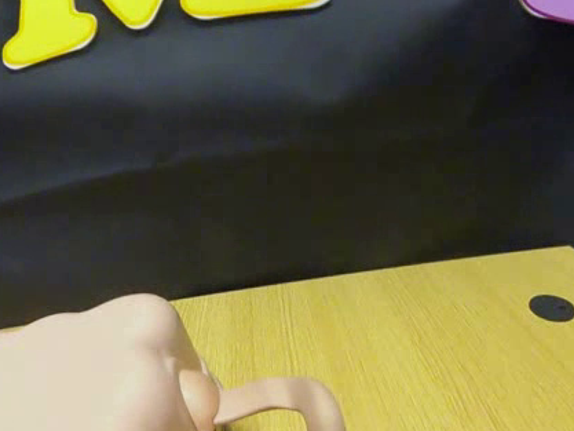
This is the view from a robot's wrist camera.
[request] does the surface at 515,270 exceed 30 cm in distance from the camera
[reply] Yes.
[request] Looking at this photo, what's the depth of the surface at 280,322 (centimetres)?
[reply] That's 45.0 cm.
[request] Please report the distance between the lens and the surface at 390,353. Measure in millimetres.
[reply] It's about 374 mm away.
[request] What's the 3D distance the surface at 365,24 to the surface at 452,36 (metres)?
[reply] Around 0.101 m, point to point.
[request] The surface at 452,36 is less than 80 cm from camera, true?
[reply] Yes.
